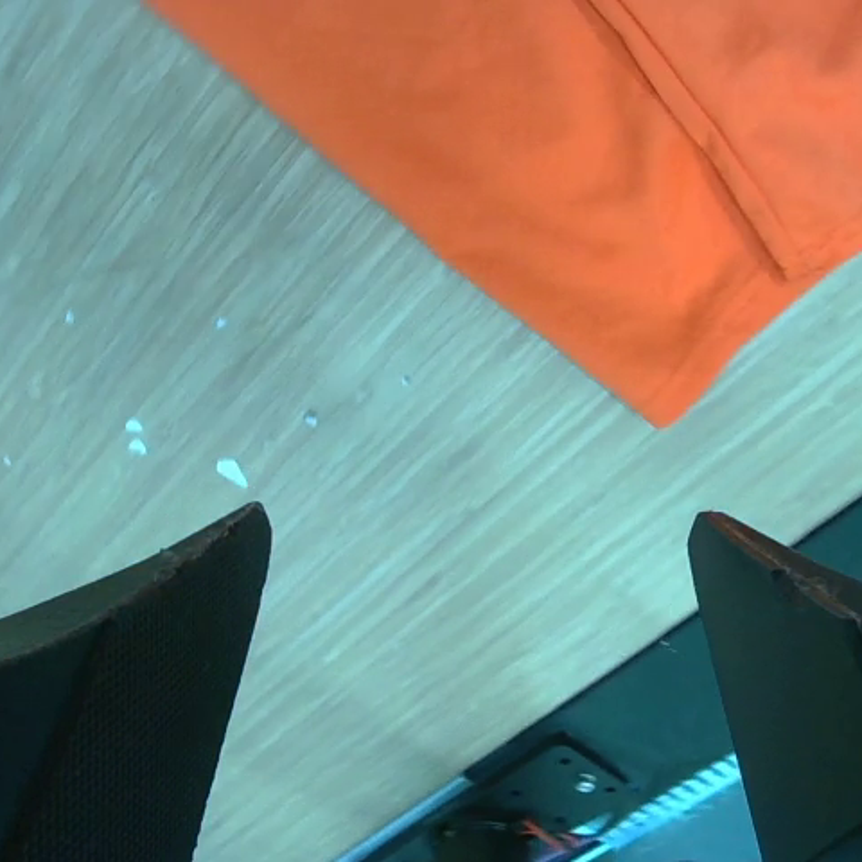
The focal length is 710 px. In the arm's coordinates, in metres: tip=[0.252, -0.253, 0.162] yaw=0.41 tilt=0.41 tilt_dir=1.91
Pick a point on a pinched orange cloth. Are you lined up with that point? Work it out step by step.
Pinched orange cloth: at (645, 171)
Where the gripper would land: (476, 308)
Offset right in the image ~ 0.063 m
Offset up in the image ~ 0.054 m
Image right, in the arm's axes = (cos(yaw), sin(yaw)) = (cos(0.41), sin(0.41)) = (0.917, 0.399)
Image up, in the arm's axes = (-sin(yaw), cos(yaw)) = (-0.399, 0.917)
Move = offset right * image right + offset up * image up = 0.063 * (0.917, 0.399) + 0.054 * (-0.399, 0.917) = (0.036, 0.075) m
New position = tip + move = (0.252, -0.253) + (0.036, 0.075) = (0.288, -0.178) m
Distance to move = sqrt(0.036**2 + 0.075**2) = 0.083 m
Lined up (within 0.02 m)? 0.083 >= 0.02, so no
